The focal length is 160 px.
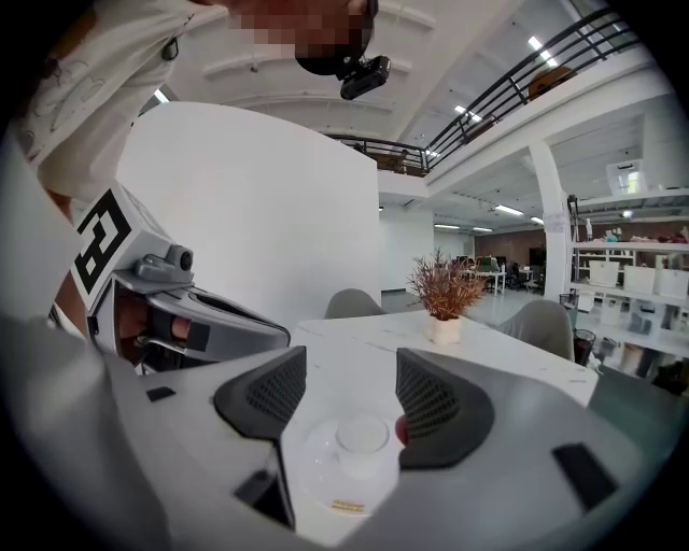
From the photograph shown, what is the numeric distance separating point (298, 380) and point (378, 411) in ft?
0.779

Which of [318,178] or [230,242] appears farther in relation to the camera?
[318,178]

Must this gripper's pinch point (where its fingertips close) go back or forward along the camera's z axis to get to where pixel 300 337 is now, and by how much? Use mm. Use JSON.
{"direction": "forward", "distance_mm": 420}

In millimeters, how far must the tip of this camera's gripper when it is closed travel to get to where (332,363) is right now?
324

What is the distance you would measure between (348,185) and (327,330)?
1219 millimetres

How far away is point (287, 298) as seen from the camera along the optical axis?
3.302 feet

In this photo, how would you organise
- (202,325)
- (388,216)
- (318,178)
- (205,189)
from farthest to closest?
1. (388,216)
2. (318,178)
3. (205,189)
4. (202,325)

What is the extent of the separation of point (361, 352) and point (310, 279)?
762mm

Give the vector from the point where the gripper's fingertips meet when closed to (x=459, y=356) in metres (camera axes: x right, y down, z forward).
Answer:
(0.284, 0.167, 0.223)

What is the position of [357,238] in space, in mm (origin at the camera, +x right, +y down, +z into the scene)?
(81, -262, 1368)

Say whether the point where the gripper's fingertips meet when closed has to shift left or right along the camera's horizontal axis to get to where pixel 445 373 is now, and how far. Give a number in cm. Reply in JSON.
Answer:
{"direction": "right", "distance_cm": 4.6}

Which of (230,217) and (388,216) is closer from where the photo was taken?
(230,217)

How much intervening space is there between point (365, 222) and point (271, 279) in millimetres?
938

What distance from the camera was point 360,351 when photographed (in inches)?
16.60

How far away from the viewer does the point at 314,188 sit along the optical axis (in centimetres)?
112.3

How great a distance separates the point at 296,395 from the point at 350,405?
23.8 centimetres

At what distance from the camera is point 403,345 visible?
426mm

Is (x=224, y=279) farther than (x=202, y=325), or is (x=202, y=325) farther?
(x=224, y=279)

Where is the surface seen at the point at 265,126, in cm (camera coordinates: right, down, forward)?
(-60.2, -103.3, 86.7)

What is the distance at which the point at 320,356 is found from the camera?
404mm

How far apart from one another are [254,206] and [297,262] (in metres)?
0.448

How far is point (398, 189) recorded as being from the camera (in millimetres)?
3378

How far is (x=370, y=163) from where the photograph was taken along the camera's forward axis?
60.27 inches

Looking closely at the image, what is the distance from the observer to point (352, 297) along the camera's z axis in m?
1.039

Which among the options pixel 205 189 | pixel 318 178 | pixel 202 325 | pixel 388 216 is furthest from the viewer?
pixel 388 216

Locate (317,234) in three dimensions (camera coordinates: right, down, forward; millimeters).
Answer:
(-226, -251, 1135)

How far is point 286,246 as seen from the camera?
1002 millimetres
